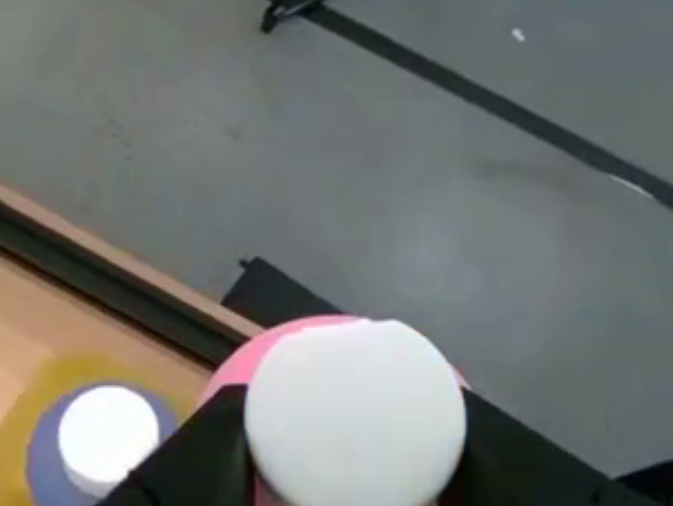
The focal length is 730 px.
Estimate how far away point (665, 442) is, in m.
1.430
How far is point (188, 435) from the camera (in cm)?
8.6
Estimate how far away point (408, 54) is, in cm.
174.2
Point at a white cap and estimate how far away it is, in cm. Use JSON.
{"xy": [353, 397], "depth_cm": 8.9}
